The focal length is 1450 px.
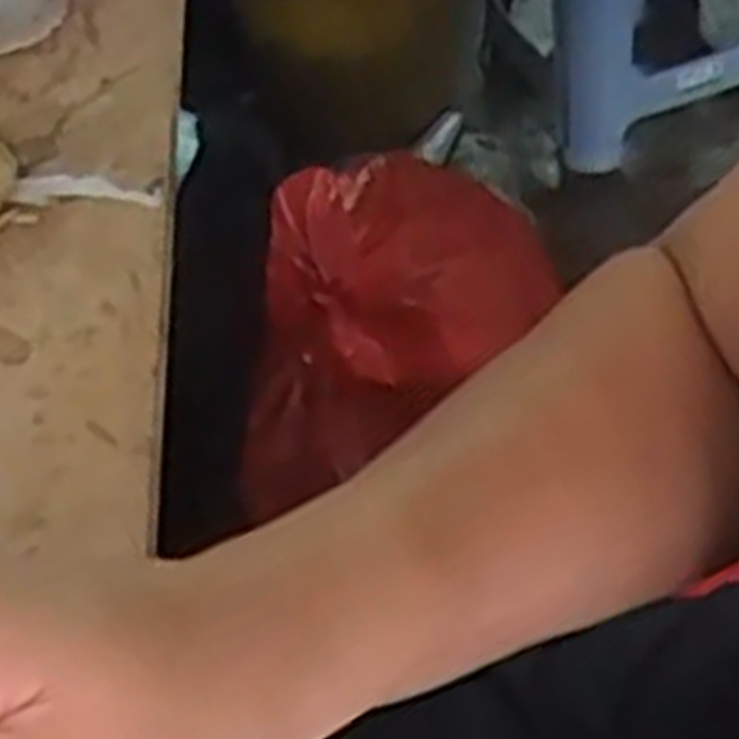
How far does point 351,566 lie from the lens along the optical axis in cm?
31.6

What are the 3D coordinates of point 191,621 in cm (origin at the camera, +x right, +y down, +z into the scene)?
(-3.3, 4.6, 27.1)

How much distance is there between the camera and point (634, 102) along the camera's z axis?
162.5 cm

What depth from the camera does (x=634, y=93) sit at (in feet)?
5.344

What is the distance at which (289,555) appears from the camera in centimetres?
31.3

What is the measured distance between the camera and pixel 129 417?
1.720 ft

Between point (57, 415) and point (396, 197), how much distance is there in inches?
32.92

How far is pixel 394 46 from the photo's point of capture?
164.1cm

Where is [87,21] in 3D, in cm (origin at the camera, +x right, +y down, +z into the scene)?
(-13.9, -17.2, 70.9)

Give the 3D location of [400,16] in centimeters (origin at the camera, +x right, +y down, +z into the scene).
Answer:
(3.5, -39.9, 161.5)

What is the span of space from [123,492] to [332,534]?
0.624 ft

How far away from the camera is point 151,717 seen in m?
0.254

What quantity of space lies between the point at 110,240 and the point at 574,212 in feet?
3.638

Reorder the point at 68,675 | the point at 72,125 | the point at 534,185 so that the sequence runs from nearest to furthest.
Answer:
1. the point at 68,675
2. the point at 72,125
3. the point at 534,185

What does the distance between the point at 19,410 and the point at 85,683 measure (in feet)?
0.976

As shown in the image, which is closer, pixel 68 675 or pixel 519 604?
pixel 68 675

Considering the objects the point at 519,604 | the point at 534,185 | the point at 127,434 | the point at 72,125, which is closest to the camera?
the point at 519,604

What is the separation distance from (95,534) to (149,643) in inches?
9.08

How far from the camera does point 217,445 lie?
3.735ft

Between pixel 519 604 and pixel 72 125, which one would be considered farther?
pixel 72 125

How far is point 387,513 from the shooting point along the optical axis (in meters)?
0.336

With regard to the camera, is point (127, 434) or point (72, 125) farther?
point (72, 125)

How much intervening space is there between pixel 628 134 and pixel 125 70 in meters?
1.044
